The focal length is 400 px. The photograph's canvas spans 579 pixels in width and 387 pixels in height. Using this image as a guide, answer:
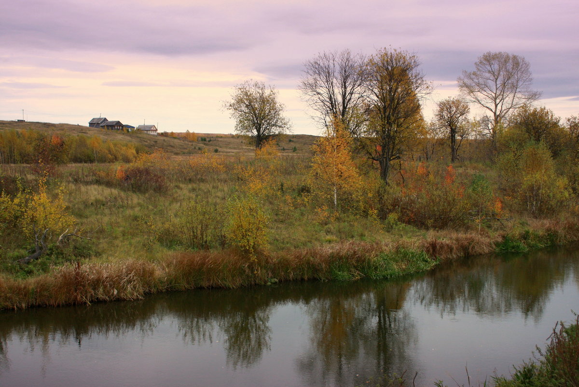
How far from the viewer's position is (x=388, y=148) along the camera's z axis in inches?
1097

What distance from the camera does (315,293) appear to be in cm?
1576

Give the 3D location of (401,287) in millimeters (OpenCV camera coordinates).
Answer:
(4586, 3863, 16547)

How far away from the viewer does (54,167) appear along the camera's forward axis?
23453mm

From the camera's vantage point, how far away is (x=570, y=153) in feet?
114

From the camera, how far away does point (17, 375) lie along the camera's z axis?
31.3 ft

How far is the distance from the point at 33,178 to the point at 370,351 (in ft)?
66.7

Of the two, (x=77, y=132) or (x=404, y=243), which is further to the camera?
(x=77, y=132)

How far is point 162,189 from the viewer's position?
25344 mm

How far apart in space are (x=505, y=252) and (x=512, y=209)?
7.33 m

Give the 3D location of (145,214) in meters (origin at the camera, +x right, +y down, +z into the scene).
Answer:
(-7.44, 1.10, 20.88)

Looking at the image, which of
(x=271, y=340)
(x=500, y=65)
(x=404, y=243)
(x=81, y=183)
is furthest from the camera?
(x=500, y=65)

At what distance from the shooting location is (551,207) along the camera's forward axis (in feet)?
87.5

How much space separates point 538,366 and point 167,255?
12.6 metres

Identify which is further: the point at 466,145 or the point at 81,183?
the point at 466,145

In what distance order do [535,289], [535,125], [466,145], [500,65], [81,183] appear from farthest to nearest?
1. [466,145]
2. [500,65]
3. [535,125]
4. [81,183]
5. [535,289]

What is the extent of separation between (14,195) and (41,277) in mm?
7469

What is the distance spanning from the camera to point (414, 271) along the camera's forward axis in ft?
60.7

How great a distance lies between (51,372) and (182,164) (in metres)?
22.9

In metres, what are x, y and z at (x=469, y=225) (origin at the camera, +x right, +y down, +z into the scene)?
(10.59, 1.88, 23.75)

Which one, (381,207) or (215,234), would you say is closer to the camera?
(215,234)

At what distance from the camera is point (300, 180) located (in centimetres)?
3023

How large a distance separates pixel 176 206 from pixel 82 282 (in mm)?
9694
